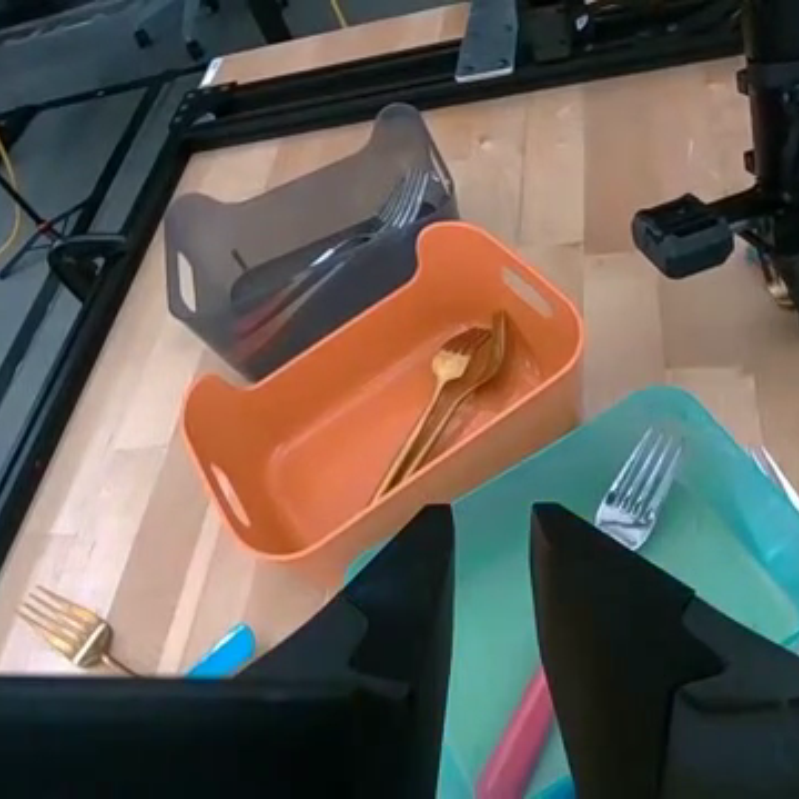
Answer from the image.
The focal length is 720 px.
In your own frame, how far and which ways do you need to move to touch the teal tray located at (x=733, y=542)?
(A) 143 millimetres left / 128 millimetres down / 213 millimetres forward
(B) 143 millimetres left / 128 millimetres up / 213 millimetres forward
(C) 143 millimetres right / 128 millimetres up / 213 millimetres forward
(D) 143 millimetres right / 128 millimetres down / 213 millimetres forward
D
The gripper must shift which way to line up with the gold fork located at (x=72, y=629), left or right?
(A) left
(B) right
A
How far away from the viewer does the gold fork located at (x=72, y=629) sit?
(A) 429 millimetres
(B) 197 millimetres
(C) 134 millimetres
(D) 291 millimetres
A
